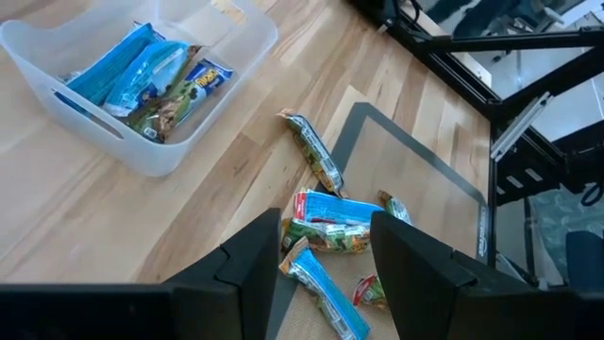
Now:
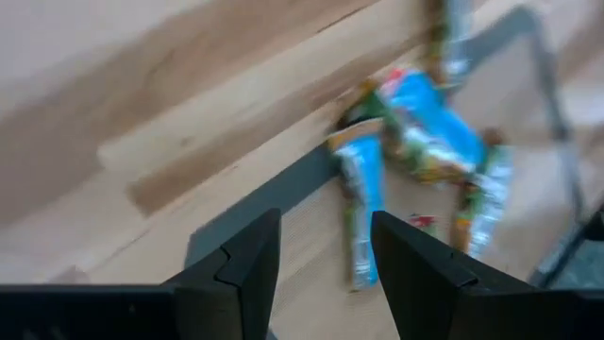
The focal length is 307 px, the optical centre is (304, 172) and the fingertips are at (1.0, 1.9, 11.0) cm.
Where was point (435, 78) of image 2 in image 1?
[325, 186]
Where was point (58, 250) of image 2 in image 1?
out of view
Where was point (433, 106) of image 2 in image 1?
[333, 204]
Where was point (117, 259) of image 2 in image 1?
out of view
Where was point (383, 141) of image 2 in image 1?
[313, 248]
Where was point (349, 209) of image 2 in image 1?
[318, 303]
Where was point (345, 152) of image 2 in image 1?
[295, 269]
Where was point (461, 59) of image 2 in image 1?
[333, 167]
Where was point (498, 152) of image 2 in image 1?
[393, 204]
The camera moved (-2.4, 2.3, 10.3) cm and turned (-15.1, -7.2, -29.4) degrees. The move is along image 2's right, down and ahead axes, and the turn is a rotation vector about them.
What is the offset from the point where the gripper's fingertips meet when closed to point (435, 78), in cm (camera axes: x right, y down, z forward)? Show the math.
In image 1: (325, 186)
Lens distortion: small
With the camera's turn undone = (325, 186) rotated by (15.1, 7.2, 29.4) degrees = (374, 126)
Parallax in x = 374 − 435 = -61 px
Pixels from centre = 374 − 304 = 70 px
Depth = (focal length × move right − pixels from centre × move ahead) / parallax = (307 × (-2.4) − 70 × 10.3) / (-61) = (-736.8 − 721) / (-61) = -1457.8 / (-61) = 23.9 cm
Right of the camera = (x − centre x) × depth / focal length = (435 − 304) × 23.9 / 307 = 10.2 cm
Down from the camera = (y − centre y) × depth / focal length = (78 − 172) × 23.9 / 307 = -7.3 cm
From the fingertips = (right, down, depth) − fingertips = (10.2, -7.3, 23.9) − (1.0, 1.9, 11.0) = (9.2, -9.2, 12.9) cm
Between the fingers? no
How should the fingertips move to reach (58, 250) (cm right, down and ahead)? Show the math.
In image 1: out of view, so can't triangulate
Estimated depth ≈ 15.3 cm
Right of the camera ≈ -12.4 cm
Down from the camera ≈ 4.0 cm
From the fingertips = (right, down, depth) − fingertips = (-12.4, 4.0, 15.3) − (1.0, 1.9, 11.0) = (-13.4, 2.1, 4.3) cm
Between the fingers? no
